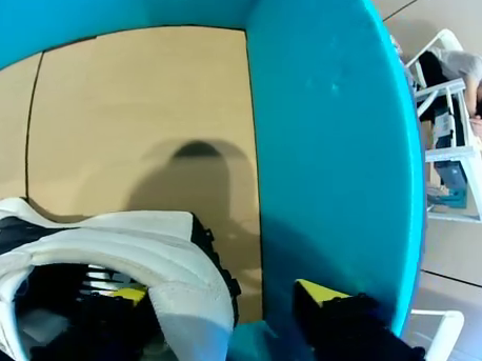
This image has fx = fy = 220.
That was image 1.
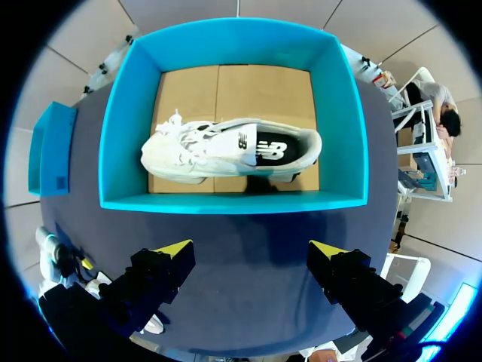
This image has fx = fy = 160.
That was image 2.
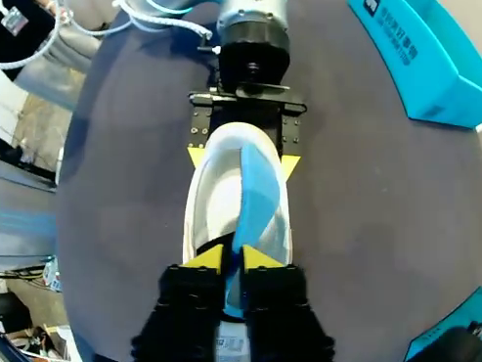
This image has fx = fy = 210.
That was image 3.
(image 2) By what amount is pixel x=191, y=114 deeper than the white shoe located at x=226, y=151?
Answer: 9.3 centimetres
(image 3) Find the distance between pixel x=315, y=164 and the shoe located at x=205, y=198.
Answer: 15.7 centimetres
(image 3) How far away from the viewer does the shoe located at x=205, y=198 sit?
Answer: 17.2 centimetres
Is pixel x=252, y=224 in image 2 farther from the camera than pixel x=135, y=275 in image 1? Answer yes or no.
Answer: yes
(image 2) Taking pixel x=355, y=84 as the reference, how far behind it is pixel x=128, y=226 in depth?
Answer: 11.8 centimetres
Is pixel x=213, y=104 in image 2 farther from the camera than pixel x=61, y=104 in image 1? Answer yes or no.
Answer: yes
